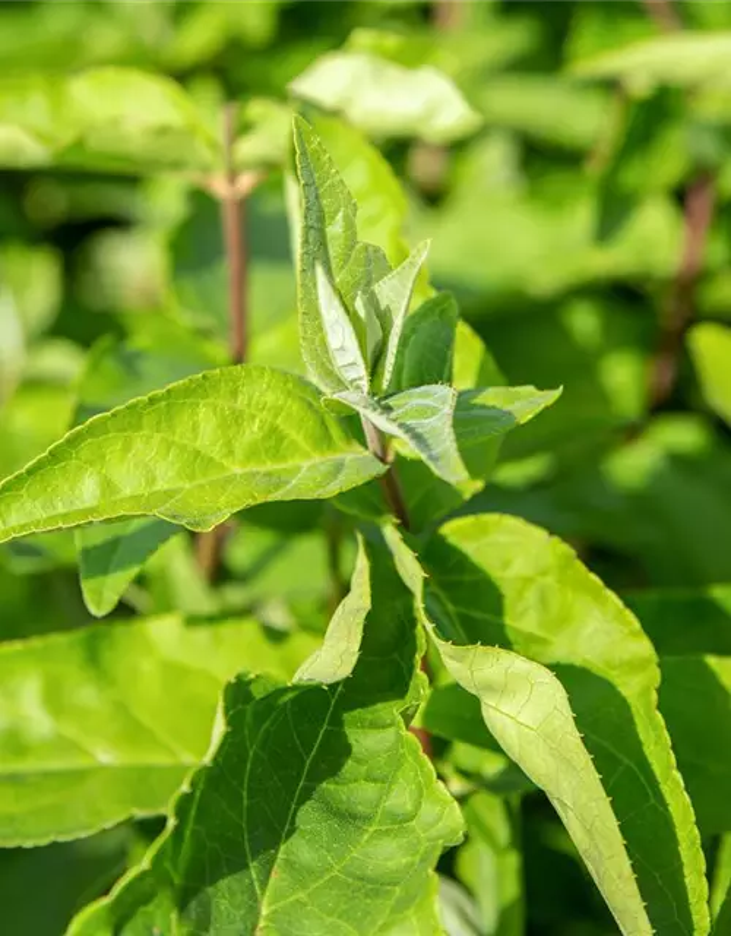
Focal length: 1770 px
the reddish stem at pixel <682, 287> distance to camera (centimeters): 49.6
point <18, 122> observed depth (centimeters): 38.0
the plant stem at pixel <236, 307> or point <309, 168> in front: point <309, 168>
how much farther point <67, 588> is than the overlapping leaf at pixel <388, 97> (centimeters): 6.5
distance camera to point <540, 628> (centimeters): 30.6
